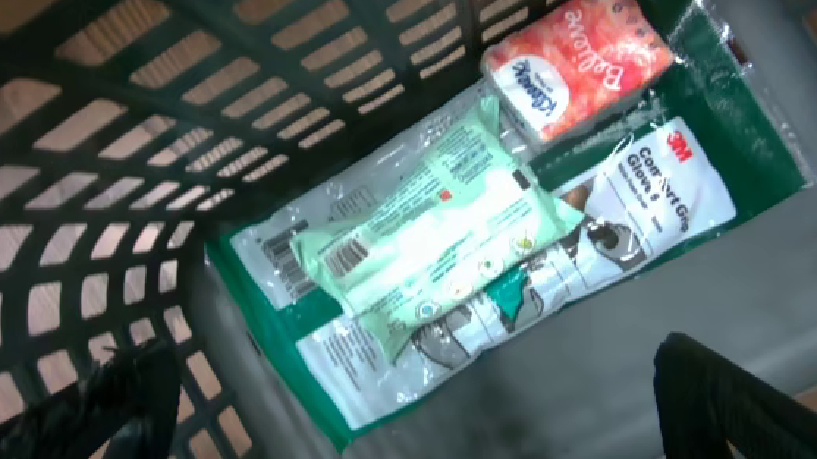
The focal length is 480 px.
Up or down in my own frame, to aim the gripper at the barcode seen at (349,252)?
down

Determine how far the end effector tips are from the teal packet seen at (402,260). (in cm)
14.1

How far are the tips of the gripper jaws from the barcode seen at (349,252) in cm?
14.8

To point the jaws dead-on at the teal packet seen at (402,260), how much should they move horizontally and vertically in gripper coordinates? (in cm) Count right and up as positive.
(-1.2, -6.0)

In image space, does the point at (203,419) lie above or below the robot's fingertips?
below

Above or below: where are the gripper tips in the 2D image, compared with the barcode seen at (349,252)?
below

